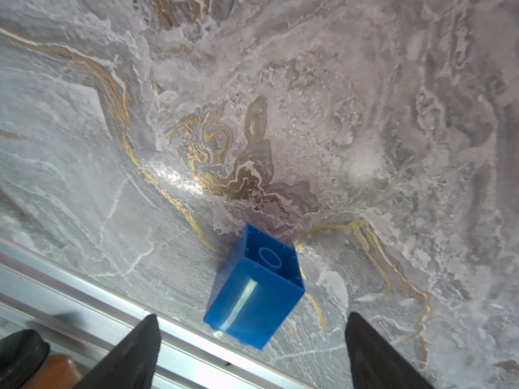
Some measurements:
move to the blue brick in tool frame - 2 mm right, 9 mm up, 9 mm forward
